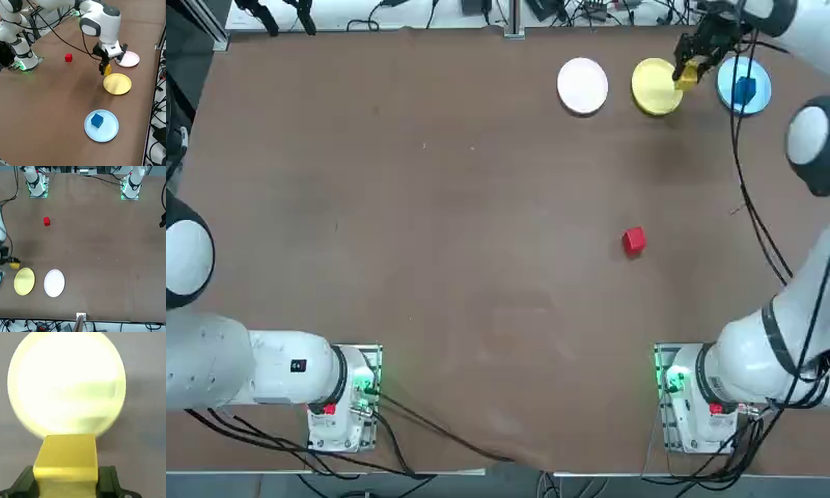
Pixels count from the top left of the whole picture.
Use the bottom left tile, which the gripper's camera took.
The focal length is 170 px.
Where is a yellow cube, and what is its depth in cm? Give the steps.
Location: (66, 468)
Edges: (33, 473), (98, 472)
Size in the image = √((98 - 33)² + (473 - 472)²) = 65 px
Real size ≈ 4.5 cm
Distance = focal length · real size / size in the image = 170 · 4.5 / 65 = 11.8 cm
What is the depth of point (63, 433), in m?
0.289
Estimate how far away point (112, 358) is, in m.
0.250
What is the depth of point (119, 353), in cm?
25.8
